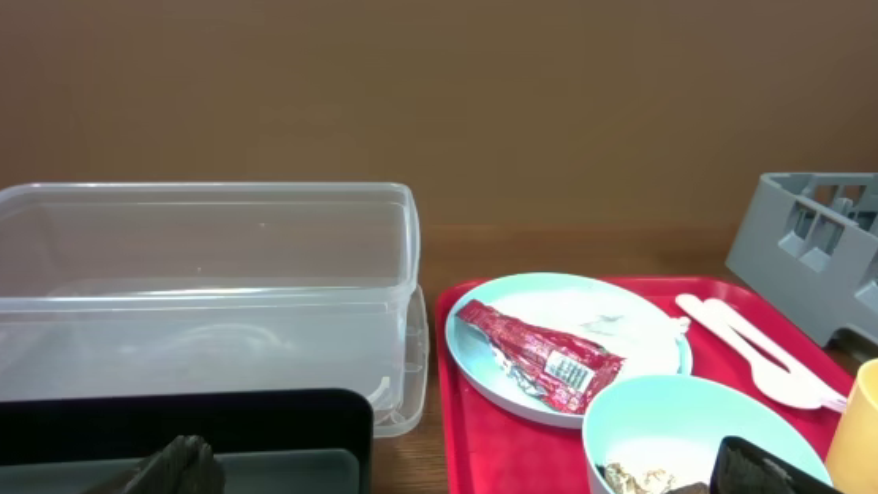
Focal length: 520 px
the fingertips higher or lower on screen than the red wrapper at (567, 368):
Lower.
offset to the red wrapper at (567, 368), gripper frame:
68 mm right, then 135 mm down, then 217 mm forward.
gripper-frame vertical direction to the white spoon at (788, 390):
Down.
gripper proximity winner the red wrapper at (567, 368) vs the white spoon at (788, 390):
The red wrapper.
